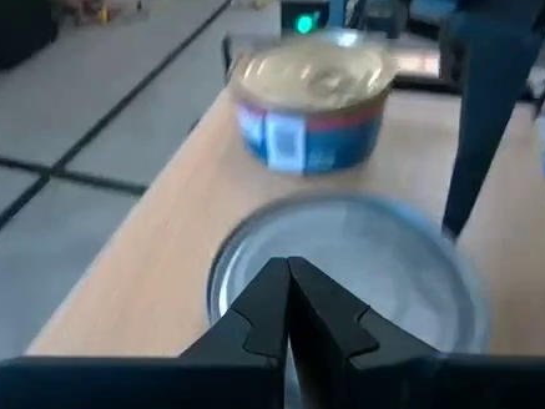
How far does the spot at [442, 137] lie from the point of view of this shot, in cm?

about 23.5 cm

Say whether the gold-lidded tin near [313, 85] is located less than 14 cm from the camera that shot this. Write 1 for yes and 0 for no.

0

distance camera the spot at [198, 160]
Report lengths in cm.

about 22.8 cm

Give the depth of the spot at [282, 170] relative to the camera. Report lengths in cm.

about 21.7 cm

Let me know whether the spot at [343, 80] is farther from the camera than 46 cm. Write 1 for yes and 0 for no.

0

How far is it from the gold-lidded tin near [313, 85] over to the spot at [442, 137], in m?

about 0.085 m

